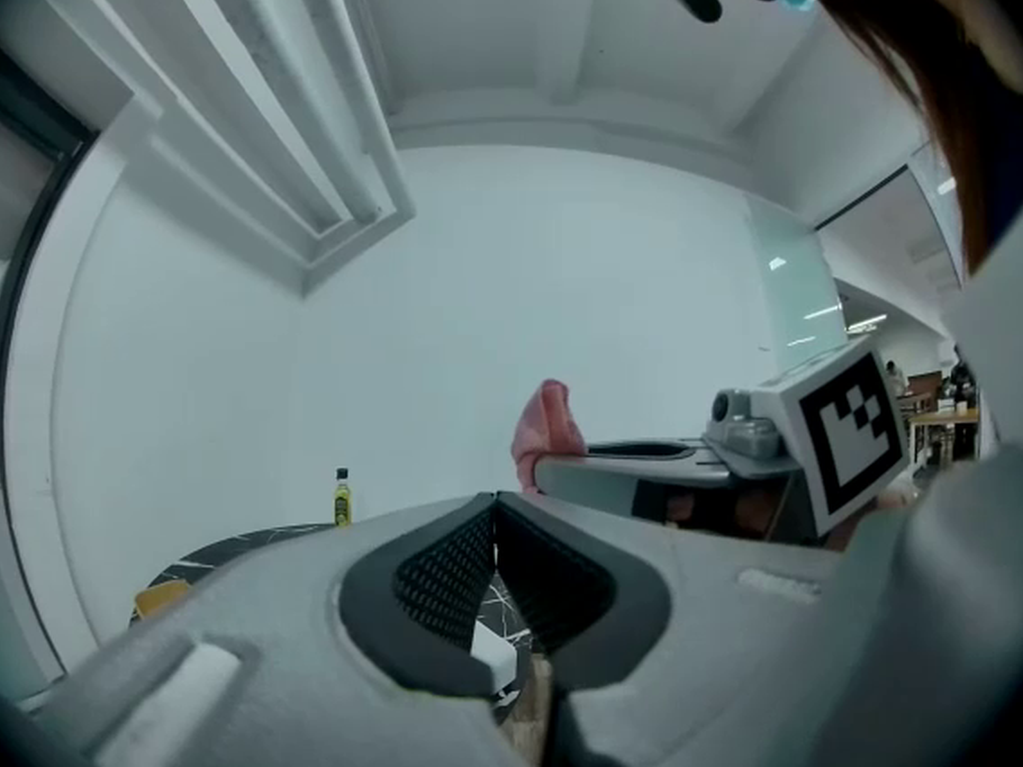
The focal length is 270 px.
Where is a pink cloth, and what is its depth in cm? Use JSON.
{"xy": [548, 425], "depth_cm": 15.9}
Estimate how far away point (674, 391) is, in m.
1.06
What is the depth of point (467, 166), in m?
1.29
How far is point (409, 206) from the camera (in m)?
1.16
